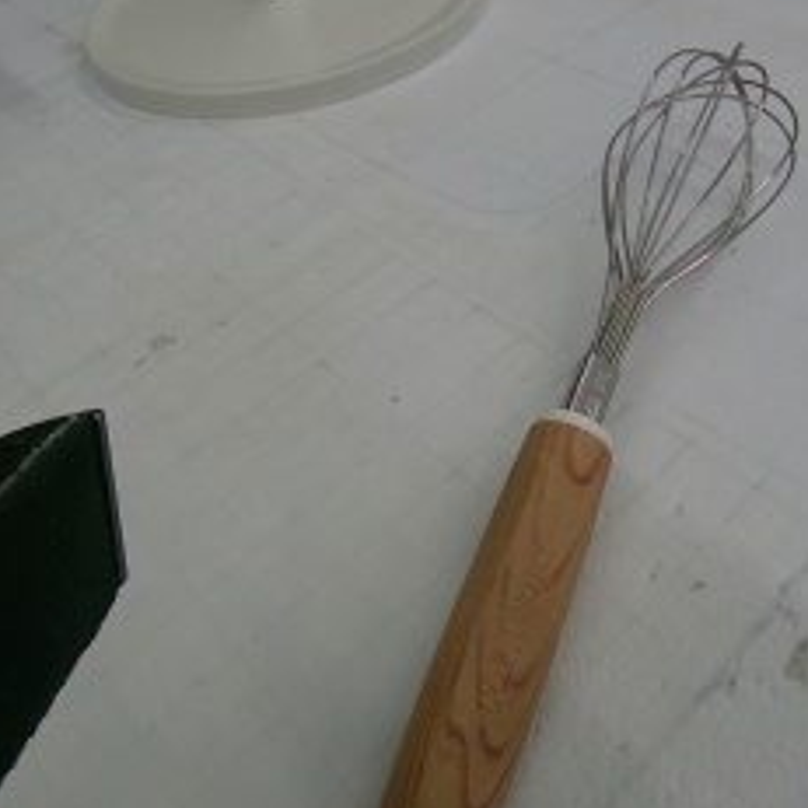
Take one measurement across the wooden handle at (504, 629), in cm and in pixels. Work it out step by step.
True size ≈ 2.1 cm
Edge pixels: (453, 612), (553, 646)
Apparent size = √((553 - 453)² + (646 - 612)²) = 106 px
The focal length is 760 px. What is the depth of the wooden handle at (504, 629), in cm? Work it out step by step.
Distance = focal length · true size / apparent size = 760 · 2.1 / 106 = 15.1 cm
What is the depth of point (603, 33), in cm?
33.9
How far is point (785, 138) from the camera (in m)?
0.272
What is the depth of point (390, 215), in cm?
27.6
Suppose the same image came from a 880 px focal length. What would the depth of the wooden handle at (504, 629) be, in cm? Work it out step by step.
Distance = focal length · true size / apparent size = 880 · 2.1 / 106 = 17.4 cm
